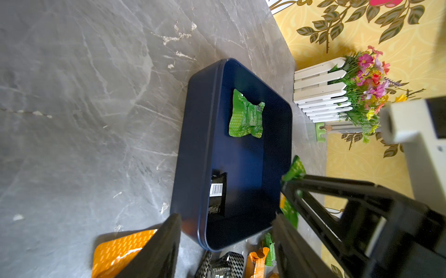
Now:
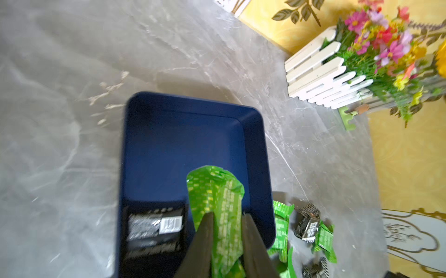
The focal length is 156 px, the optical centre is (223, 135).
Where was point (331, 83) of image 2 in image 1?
[327, 101]
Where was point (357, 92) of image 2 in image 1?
[337, 114]
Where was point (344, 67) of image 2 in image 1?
[345, 91]
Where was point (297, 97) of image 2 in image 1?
[297, 104]
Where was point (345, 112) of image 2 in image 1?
[320, 127]
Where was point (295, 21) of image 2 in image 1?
[311, 41]
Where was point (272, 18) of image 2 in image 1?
[297, 30]
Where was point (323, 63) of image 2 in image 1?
[328, 83]
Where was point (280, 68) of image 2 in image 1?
[291, 75]
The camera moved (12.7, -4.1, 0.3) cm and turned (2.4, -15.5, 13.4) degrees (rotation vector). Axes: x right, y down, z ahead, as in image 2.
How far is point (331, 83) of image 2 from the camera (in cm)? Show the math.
Same point in image 1: (327, 101)
Lens distortion: small
Corrected for the turn = (327, 101) rotated by (-2.4, 15.5, -13.4) degrees = (387, 66)
Disparity in x = 387 - 331 = 56 px
Pixels from centre = 387 - 223 = 164 px
Depth = (focal length * move right - pixels from centre * move ahead) / disparity = (156 * 12.7 - 164 * 0.3) / 56 = (1981.2 - 49.2) / 56 = 1932 / 56 = 34.5 cm
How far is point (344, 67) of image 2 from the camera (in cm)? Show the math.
Same point in image 1: (345, 91)
Lens distortion: small
Corrected for the turn = (345, 91) rotated by (-2.4, 15.5, -13.4) degrees = (411, 45)
Disparity in x = 411 - 344 = 67 px
Pixels from centre = 411 - 223 = 188 px
Depth = (focal length * move right - pixels from centre * move ahead) / disparity = (156 * 12.7 - 188 * 0.3) / 67 = (1981.2 - 56.4) / 67 = 1924.8 / 67 = 28.7 cm
